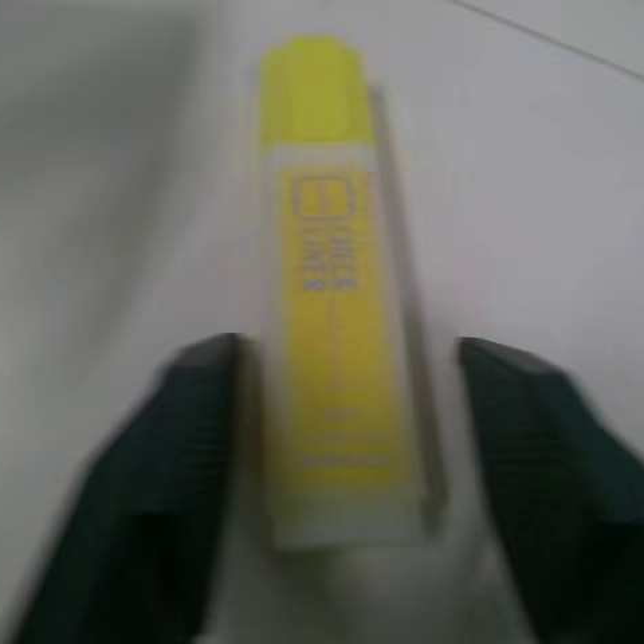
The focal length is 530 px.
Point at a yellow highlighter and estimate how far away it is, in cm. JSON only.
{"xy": [344, 456], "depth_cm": 8.3}
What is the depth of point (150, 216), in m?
0.116
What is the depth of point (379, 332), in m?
0.093
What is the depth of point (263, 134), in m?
0.115
